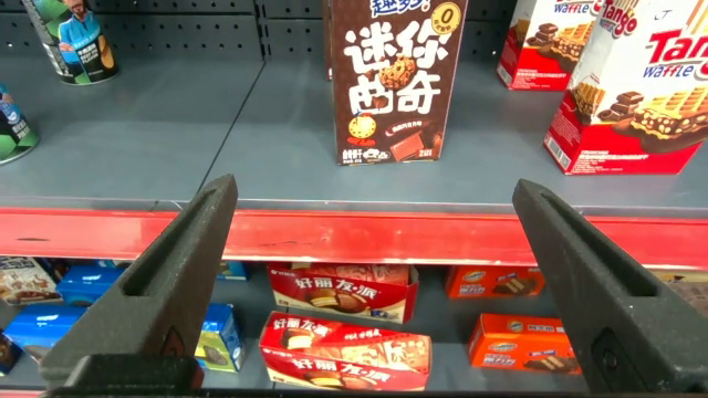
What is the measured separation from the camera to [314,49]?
1.520ft

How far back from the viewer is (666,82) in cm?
24.4

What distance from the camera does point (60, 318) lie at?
49.4 centimetres

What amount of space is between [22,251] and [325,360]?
35.4 cm

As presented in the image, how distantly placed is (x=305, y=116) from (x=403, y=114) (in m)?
0.123

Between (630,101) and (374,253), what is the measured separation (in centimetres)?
21.3

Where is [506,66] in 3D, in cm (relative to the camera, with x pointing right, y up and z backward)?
(17.7, 15.4, -41.4)

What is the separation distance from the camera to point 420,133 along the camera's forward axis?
29.3cm

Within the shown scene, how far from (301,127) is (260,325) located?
0.407 m

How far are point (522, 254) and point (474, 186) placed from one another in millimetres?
63

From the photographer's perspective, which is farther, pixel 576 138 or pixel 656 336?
pixel 576 138

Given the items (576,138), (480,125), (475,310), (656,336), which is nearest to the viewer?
(656,336)

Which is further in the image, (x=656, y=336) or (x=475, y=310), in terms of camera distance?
(x=475, y=310)

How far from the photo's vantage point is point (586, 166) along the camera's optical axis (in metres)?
0.289

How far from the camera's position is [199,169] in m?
0.303

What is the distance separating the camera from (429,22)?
0.786 feet

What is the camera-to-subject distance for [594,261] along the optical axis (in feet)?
0.285

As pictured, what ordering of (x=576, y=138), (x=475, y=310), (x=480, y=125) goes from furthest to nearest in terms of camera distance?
(x=475, y=310) → (x=480, y=125) → (x=576, y=138)

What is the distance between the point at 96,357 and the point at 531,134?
0.364 metres

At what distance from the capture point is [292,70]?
44.5cm

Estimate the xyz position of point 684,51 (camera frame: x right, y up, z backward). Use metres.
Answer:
(0.214, 0.096, -0.230)

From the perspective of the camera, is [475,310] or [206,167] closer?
[206,167]

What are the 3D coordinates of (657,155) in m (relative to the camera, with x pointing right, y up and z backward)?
(0.240, 0.035, -0.280)
